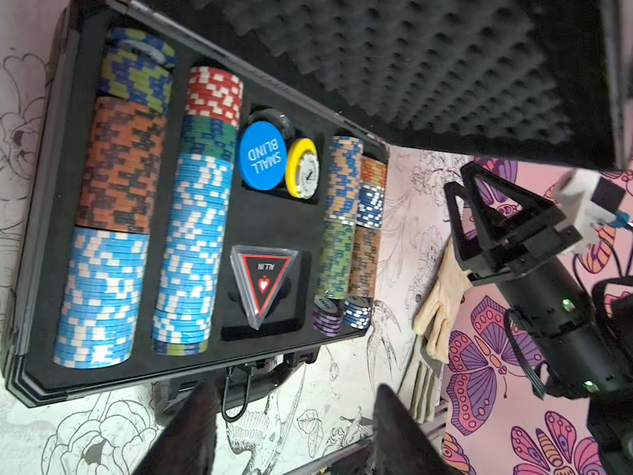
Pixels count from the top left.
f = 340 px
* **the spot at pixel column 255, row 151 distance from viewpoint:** 0.244m.
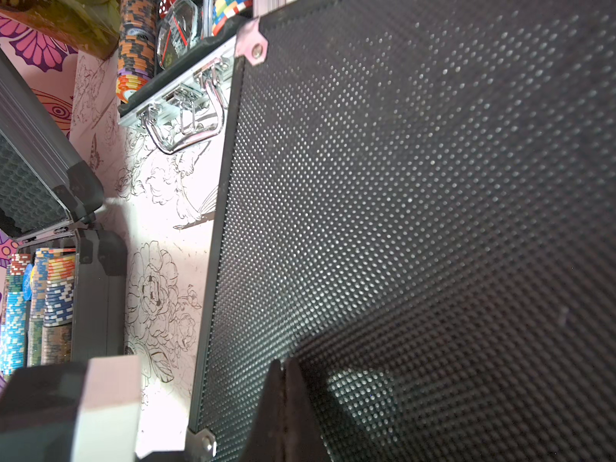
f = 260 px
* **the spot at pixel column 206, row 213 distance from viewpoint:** 0.225m.
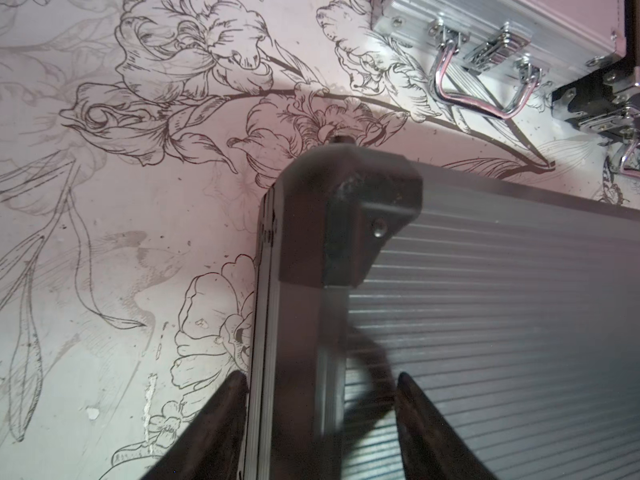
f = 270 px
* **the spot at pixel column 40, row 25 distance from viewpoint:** 0.141m.
